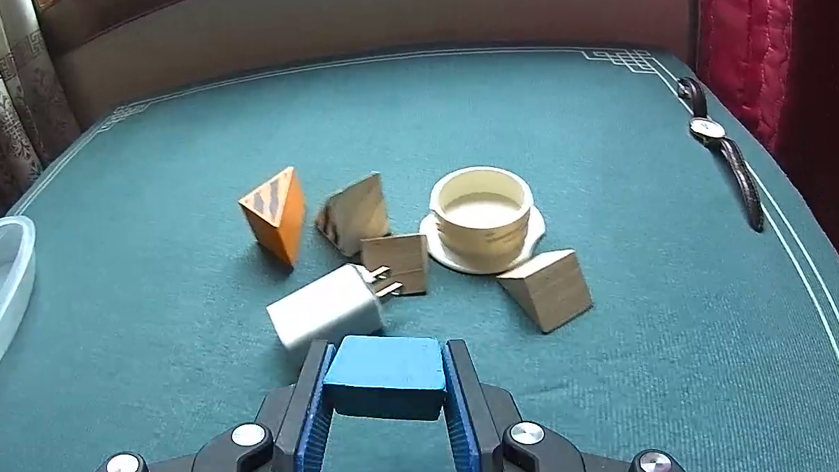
To blur out the orange triangular block seen at [275, 205] for privacy, which half of the image should I blur, right or left?
Answer: left
Would the wristwatch need a longer hook than the blue block seen at [375, 375] to pull it in to the camera?
Answer: yes
Taking horizontal pixel position as a number rising toward the right, does the wristwatch score lower than the blue block seen at [375, 375]?
Answer: no
The arm must reach the blue block seen at [375, 375], starting from the wristwatch; which direction across the image is that, left or right?
Answer: left
Treating the picture as a map oriented with north at the top, which is further south: the orange triangular block seen at [275, 205] or the blue block seen at [375, 375]?
Answer: the blue block
Using a depth slice that isolates whichever of the wristwatch and the blue block seen at [375, 375] is nearer, would the slice exclude the blue block seen at [375, 375]?
Answer: no
